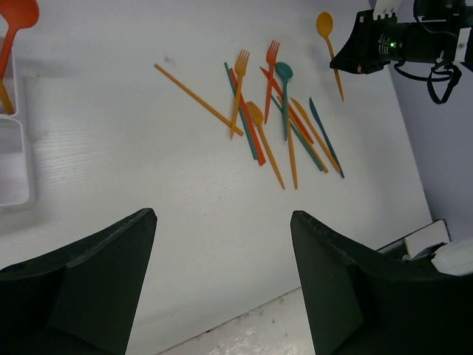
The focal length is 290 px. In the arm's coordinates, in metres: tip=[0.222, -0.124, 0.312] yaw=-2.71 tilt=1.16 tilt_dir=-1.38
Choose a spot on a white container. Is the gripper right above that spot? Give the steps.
White container: pixel (17, 180)
Spot straight below the gripper: (129, 232)
Offset right in the picture ≈ -0.140 m
Offset up in the picture ≈ 0.060 m
Picture right, in the arm's axes = (cos(yaw), sin(yaw)) = (cos(-2.71), sin(-2.71)) = (-0.908, -0.418)
Picture up, in the arm's axes = (-sin(yaw), cos(yaw)) = (0.418, -0.908)
Move = offset right × picture right + offset up × picture up = -0.140 × (-0.908, -0.418) + 0.060 × (0.418, -0.908) = (0.152, 0.004) m
Goal = tip + move = (0.222, -0.124) + (0.152, 0.004) = (0.374, -0.120) m
Distance to move = √(0.152² + 0.004²) = 0.152 m
Lined up (within 0.02 m)? 0.152 ≥ 0.02, so no
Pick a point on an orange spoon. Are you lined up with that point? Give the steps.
Orange spoon: pixel (20, 14)
Spot straight below the gripper: (129, 232)
Offset right in the picture ≈ -0.145 m
Offset up in the picture ≈ 0.224 m
Picture right, in the arm's axes = (cos(yaw), sin(yaw)) = (cos(-2.71), sin(-2.71)) = (-0.908, -0.418)
Picture up, in the arm's axes = (-sin(yaw), cos(yaw)) = (0.418, -0.908)
Move = offset right × picture right + offset up × picture up = -0.145 × (-0.908, -0.418) + 0.224 × (0.418, -0.908) = (0.225, -0.143) m
Goal = tip + move = (0.222, -0.124) + (0.225, -0.143) = (0.447, -0.267) m
Distance to move = √(0.225² + (-0.143)²) = 0.267 m
Lined up (within 0.02 m)? 0.267 ≥ 0.02, so no
